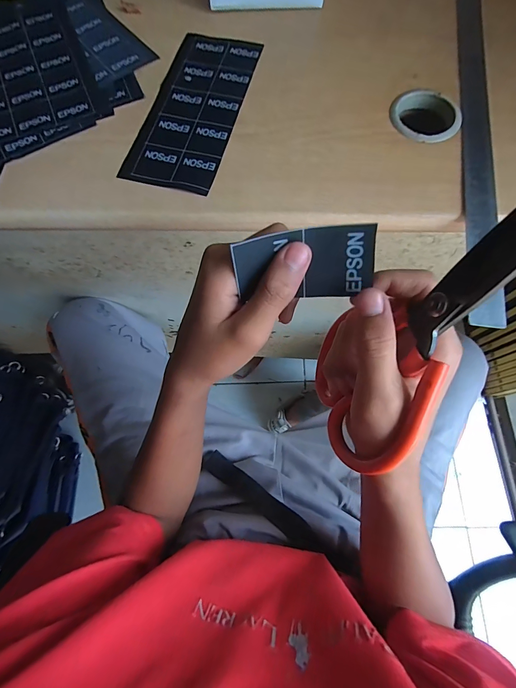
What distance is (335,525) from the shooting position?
15.00 inches

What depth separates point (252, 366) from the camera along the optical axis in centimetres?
100.1

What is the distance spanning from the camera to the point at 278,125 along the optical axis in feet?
1.085

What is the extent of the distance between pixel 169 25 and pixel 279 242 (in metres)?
0.385

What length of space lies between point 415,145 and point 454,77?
10.2 centimetres

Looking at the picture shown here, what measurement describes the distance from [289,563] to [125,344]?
1.220 feet

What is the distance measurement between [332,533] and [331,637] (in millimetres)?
139

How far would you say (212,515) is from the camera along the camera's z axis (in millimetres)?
383

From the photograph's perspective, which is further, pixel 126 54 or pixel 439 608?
pixel 126 54

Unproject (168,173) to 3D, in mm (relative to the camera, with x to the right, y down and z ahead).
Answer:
(-86, -165, 320)

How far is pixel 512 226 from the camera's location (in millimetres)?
138

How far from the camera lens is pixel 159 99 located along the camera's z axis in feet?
1.145

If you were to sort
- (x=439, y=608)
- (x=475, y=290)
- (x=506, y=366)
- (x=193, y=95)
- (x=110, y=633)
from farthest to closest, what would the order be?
1. (x=506, y=366)
2. (x=193, y=95)
3. (x=439, y=608)
4. (x=110, y=633)
5. (x=475, y=290)

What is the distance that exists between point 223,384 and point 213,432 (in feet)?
1.705

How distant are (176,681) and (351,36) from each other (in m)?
0.585

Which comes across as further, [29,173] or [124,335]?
[124,335]

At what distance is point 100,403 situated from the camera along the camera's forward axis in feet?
1.508

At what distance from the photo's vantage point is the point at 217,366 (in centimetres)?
21.4

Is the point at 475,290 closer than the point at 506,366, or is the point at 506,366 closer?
the point at 475,290

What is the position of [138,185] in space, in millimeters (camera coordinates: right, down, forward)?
(-114, -151, 315)

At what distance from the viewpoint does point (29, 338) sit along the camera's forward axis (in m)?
0.773

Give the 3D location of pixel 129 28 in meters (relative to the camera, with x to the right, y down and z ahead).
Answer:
(-0.146, -0.360, 0.378)

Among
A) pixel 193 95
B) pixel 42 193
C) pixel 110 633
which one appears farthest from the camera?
pixel 193 95
